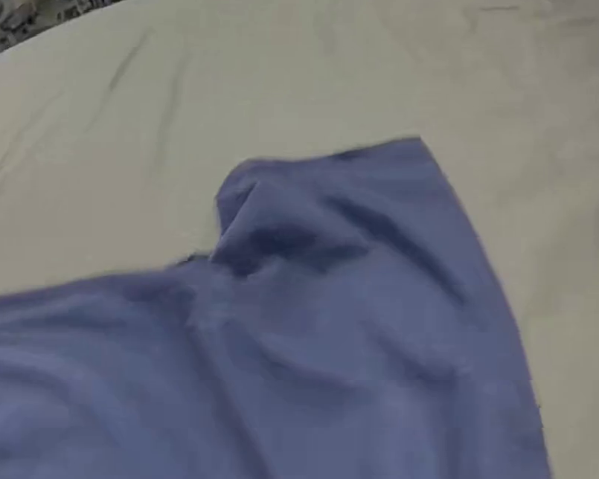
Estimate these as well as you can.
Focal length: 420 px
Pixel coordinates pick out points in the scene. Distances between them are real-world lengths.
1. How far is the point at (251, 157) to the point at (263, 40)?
283 mm
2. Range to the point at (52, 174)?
417 mm
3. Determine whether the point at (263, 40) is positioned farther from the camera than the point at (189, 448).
Yes
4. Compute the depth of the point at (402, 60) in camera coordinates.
455 mm
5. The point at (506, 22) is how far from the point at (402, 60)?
229 mm
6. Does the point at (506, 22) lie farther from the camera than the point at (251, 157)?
Yes
